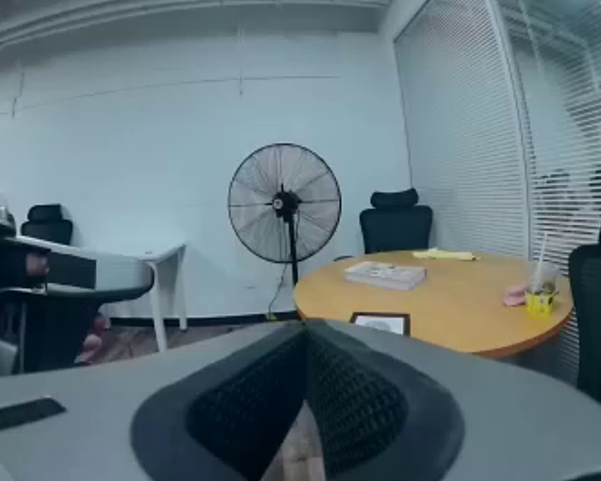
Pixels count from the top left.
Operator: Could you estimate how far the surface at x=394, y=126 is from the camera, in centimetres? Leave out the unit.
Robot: 211.7
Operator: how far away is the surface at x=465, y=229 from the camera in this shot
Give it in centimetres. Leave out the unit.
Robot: 149.0
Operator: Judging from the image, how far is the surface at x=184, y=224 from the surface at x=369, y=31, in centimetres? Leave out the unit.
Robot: 244.1
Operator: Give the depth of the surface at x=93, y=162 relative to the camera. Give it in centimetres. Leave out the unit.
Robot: 203.7
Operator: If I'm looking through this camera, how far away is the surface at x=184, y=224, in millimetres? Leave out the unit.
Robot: 2195
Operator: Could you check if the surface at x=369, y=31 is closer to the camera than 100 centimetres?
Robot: No.
